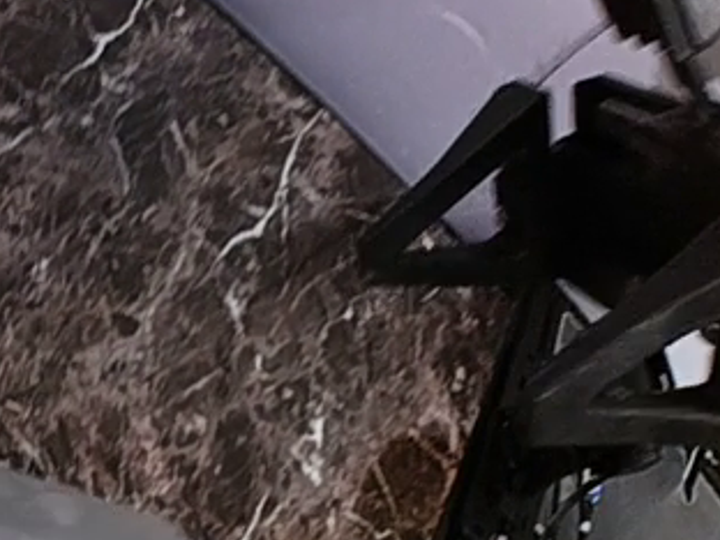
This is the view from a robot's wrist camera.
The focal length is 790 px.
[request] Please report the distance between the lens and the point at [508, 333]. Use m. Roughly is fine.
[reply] 0.66 metres
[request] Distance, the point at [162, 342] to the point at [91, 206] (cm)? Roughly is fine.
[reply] 9 centimetres
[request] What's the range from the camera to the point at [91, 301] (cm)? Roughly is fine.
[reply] 41 centimetres
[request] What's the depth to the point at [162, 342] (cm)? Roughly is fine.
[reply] 43 centimetres
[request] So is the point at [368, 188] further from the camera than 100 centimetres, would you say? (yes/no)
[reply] No
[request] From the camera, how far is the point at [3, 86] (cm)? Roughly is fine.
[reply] 44 centimetres
